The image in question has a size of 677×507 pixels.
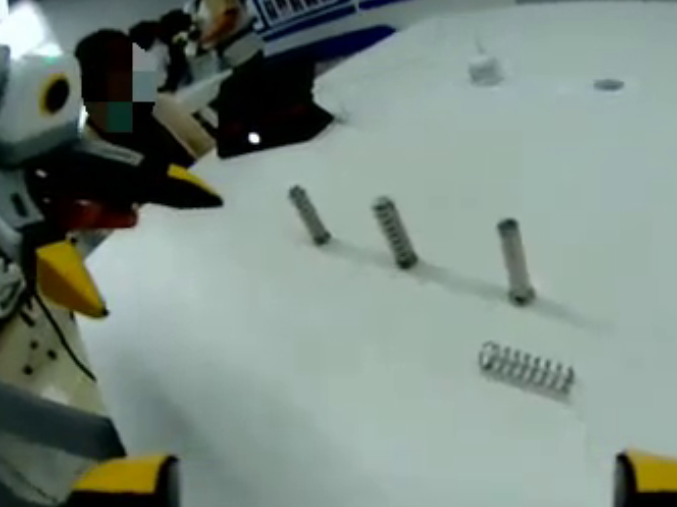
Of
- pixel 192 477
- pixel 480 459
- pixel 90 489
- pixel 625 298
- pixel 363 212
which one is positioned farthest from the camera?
pixel 363 212

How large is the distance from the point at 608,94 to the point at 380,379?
39.9cm

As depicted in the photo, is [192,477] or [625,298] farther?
[192,477]

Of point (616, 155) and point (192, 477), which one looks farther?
point (616, 155)

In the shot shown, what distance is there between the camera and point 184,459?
25.3cm

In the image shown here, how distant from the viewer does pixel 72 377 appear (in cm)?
191.1

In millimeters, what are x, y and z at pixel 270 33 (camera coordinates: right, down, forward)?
(-665, -1960, 3456)

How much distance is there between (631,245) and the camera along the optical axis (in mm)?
229

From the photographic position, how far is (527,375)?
19.9 cm

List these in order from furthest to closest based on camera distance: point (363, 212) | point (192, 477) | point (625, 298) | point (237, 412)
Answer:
point (363, 212) > point (237, 412) > point (192, 477) > point (625, 298)

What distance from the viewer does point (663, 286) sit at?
0.195 meters

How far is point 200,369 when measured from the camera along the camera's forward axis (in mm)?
319

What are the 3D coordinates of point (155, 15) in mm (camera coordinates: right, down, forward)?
(-2028, -2504, 3763)

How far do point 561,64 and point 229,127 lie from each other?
54.5 cm

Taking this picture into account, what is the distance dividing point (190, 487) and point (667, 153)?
1.448 ft

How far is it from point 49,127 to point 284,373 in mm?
227

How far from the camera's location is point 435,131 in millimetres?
469

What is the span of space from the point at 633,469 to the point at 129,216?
31.1 cm

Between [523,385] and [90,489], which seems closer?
[90,489]

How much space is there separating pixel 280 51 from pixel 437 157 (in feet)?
11.964

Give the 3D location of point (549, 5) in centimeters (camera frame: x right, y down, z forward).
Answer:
(49.2, -61.8, 82.5)

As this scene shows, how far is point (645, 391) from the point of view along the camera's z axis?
0.159 metres

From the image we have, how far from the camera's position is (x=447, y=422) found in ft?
0.660
